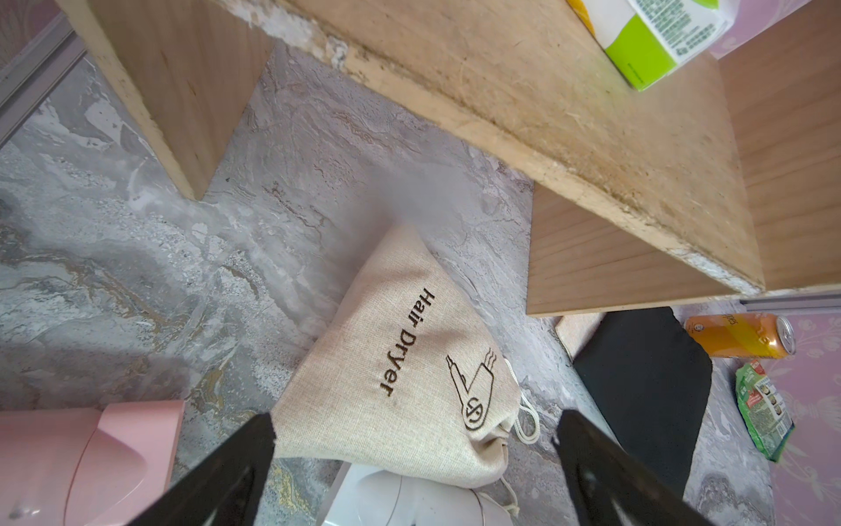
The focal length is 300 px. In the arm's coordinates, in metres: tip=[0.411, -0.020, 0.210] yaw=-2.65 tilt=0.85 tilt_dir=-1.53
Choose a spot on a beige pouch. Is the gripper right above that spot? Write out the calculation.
Beige pouch: pixel (409, 364)
Where the gripper would land: (337, 383)
Offset right in the image ≈ 0.052 m
Offset up in the image ≈ 0.010 m
Image right, in the arm's axes = (cos(yaw), sin(yaw)) = (cos(-2.65), sin(-2.65)) = (-0.882, -0.472)
Image up, in the arm's axes = (-sin(yaw), cos(yaw)) = (0.472, -0.882)
Move = offset right × image right + offset up × image up = 0.052 × (-0.882, -0.472) + 0.010 × (0.472, -0.882) = (-0.041, -0.033) m
New position = tip + move = (0.411, -0.020) + (-0.041, -0.033) = (0.370, -0.053) m
Length of the move = √((-0.041)² + (-0.033)²) = 0.053 m
Lined up (within 0.02 m)? 0.053 ≥ 0.02, so no
